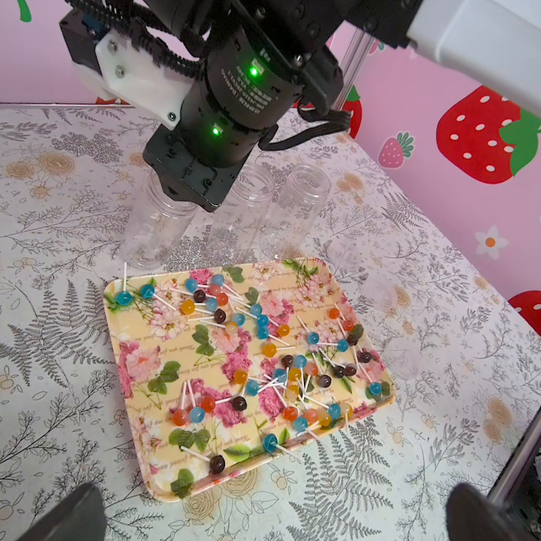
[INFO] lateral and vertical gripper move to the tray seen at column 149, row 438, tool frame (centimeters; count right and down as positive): [-11.2, 15.5]
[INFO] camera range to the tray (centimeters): 30.8
